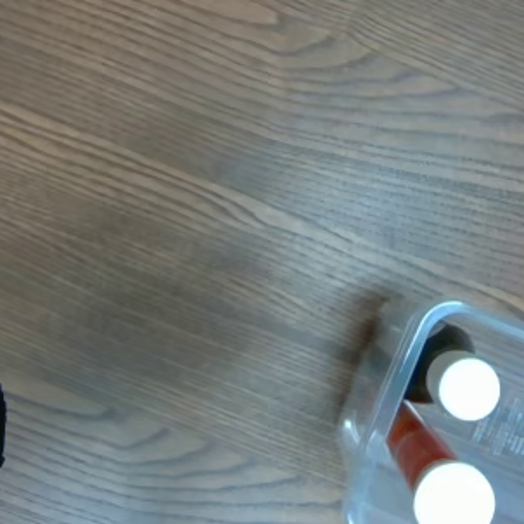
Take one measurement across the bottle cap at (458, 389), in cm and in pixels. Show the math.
Physical size ≈ 2.8 cm
Edge pixels: (443, 407), (483, 362)
Size in the image = sqrt((483 - 443)^2 + (407 - 362)^2) = 60 px
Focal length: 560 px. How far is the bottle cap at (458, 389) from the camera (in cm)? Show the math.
Depth = focal length * physical size / size in the image = 560 * 2.8 / 60 = 26.1 cm
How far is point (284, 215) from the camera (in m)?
0.374
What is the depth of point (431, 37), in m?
0.383
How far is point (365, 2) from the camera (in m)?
0.380
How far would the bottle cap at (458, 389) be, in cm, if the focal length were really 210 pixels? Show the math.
Depth = focal length * physical size / size in the image = 210 * 2.8 / 60 = 9.8 cm
